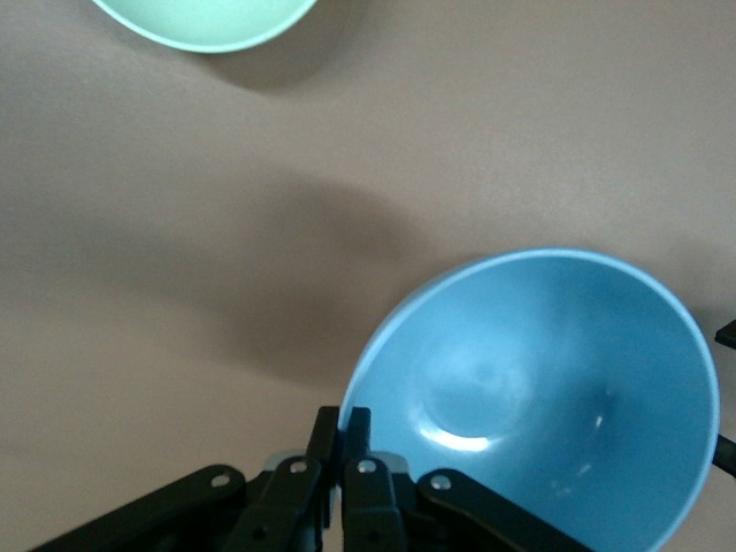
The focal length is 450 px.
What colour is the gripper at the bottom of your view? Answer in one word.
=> Black
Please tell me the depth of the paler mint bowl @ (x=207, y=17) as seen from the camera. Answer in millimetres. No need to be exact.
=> Its depth is about 230 mm.
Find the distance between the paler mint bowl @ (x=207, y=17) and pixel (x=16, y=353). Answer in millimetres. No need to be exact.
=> Roughly 243 mm in a straight line.
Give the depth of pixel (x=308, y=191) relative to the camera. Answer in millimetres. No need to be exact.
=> 278 mm or so.
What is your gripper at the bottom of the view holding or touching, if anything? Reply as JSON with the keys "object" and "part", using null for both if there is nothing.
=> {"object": "blue bowl", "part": "rim"}
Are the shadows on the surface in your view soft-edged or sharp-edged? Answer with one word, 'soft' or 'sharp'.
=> Soft
